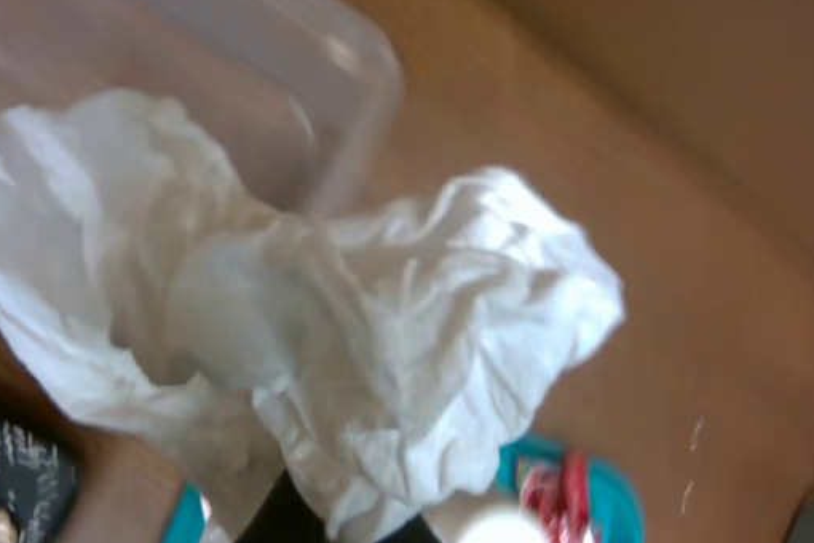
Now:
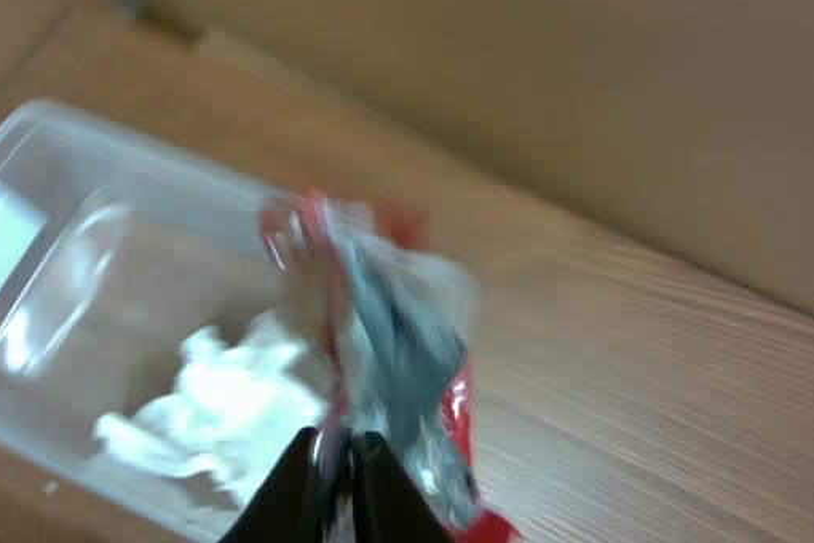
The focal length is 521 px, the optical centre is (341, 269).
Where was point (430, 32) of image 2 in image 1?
out of view
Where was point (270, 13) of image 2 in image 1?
out of view
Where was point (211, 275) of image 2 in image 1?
[109, 27]
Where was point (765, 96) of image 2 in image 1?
out of view
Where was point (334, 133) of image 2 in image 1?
out of view
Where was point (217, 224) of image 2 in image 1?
out of view
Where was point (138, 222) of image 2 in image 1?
out of view
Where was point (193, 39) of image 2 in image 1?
out of view
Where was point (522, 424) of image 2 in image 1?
hidden
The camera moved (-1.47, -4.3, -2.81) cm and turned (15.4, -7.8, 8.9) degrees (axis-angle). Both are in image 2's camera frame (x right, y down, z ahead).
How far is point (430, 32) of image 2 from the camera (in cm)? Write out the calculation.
Match in image 1: out of view, so can't triangulate
Depth by eye: about 35.6 cm
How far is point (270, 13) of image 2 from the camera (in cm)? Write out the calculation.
Match in image 1: out of view, so can't triangulate
Depth by eye: about 42.5 cm
